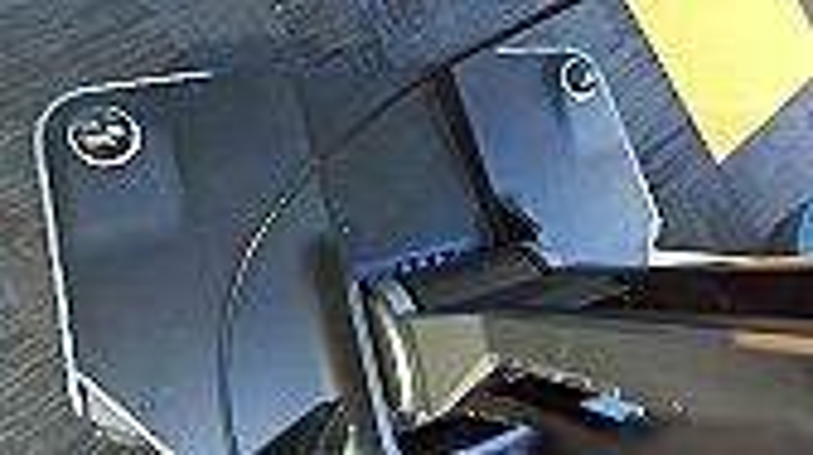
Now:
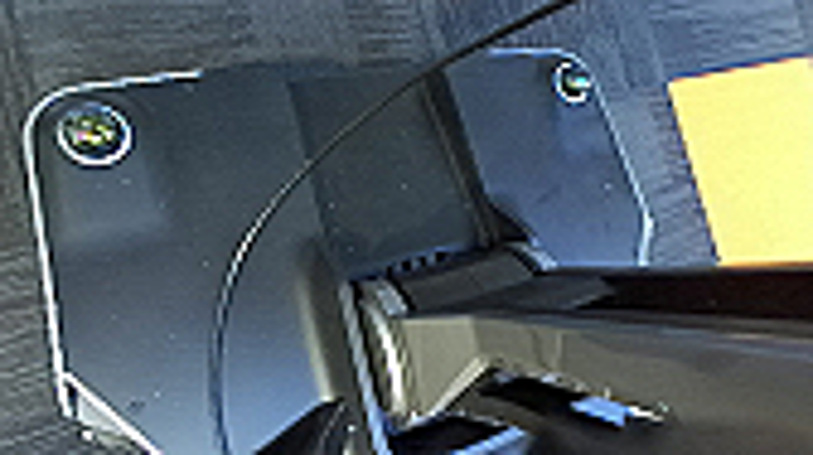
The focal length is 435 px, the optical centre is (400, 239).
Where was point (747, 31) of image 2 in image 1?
out of view
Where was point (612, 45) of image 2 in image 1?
out of view
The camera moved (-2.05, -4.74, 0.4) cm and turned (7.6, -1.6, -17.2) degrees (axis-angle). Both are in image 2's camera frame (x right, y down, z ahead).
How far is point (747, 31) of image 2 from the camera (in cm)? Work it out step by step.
In image 1: out of view, so can't triangulate
Estimated depth ≈ 117.8 cm
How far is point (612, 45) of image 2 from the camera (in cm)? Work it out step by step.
In image 1: out of view, so can't triangulate
Estimated depth ≈ 99.8 cm
